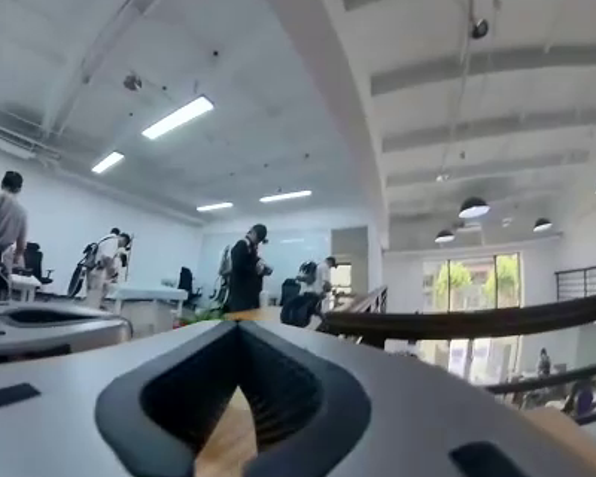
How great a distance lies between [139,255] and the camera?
5152mm

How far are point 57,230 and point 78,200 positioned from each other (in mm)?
923

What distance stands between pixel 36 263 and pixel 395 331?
5.787 meters

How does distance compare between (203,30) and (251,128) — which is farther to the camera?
(251,128)

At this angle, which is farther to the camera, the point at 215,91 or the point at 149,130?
the point at 215,91

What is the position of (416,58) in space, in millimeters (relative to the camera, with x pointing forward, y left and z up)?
(2530, -1800, 2366)

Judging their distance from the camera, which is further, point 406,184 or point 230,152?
point 406,184

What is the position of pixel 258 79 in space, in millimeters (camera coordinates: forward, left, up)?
(2745, 466, 2277)

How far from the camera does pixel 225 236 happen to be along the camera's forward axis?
20.526ft

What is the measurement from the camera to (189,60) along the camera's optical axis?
220.8cm

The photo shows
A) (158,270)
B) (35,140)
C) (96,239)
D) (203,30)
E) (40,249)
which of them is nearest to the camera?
(203,30)

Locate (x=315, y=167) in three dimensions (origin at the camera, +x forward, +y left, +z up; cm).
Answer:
(543.0, -45.9, 171.2)

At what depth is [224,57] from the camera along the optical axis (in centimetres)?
228.1

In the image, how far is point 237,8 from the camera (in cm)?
165.1

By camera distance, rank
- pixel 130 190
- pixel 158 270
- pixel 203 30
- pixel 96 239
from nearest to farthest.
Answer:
pixel 203 30 < pixel 96 239 < pixel 130 190 < pixel 158 270

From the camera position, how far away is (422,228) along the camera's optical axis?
6.438m

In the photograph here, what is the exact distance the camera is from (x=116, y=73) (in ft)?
6.765

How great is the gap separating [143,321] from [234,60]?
16.843 ft

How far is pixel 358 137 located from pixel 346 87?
0.564 meters

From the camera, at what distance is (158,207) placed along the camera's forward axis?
5498 mm

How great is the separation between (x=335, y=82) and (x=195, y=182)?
600.8cm

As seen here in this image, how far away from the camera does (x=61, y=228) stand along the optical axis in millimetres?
3357

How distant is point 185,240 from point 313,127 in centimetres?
503.8
